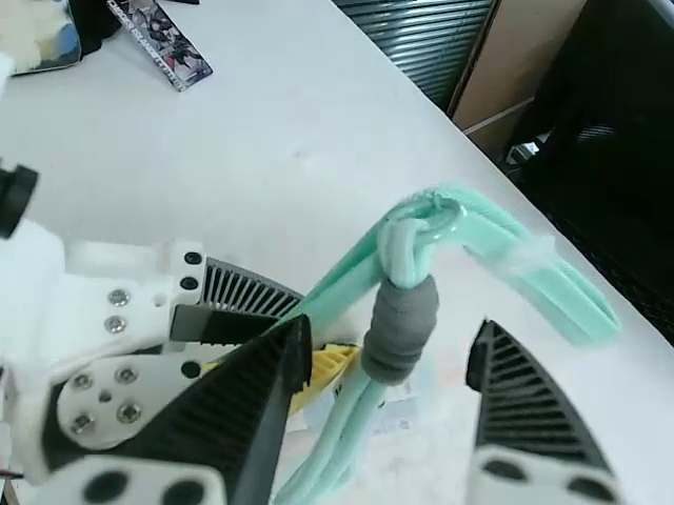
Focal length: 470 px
Looking through the camera, the point at 217,399 is about 4 inches away.
Measured point to point, the point at 173,211 and the point at 471,163 are 12 inches apart.
Measured from the camera, the farther of the point at 173,211 and the point at 445,33 is the point at 445,33.
distance from the point at 364,110 to the point at 129,76 is roughly 9 inches
The point at 471,163 lies at roughly 20 inches from the camera.
By my estimate, the point at 129,76 is 18 inches from the camera.
The estimated depth of the point at 364,110 from the camera is 20 inches.
distance from the point at 217,399 to the point at 445,33 is roughly 44 inches
